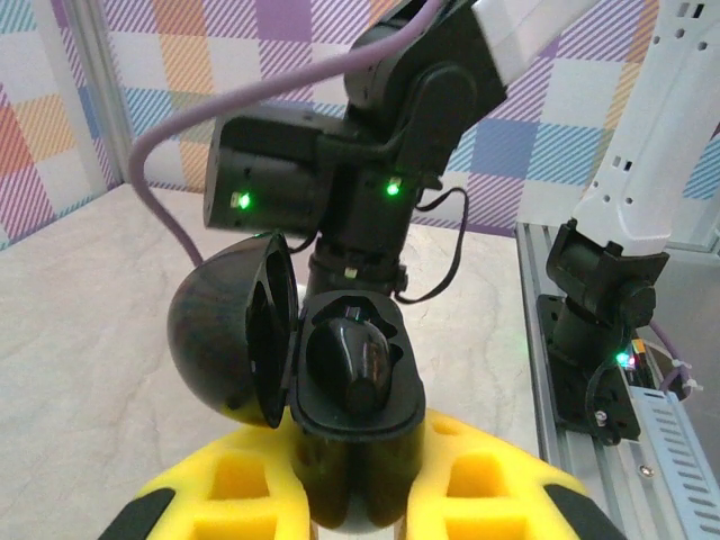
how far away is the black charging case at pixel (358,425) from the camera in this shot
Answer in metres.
Looks like 0.060 metres.
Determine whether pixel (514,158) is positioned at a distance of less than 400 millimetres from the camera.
No.
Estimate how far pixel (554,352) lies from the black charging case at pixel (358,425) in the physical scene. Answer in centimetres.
The distance is about 44.6 centimetres.
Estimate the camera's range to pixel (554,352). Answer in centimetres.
45.2 centimetres, roughly.
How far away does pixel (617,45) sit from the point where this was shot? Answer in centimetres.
That's 57.8 centimetres.
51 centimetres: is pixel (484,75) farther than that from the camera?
No.
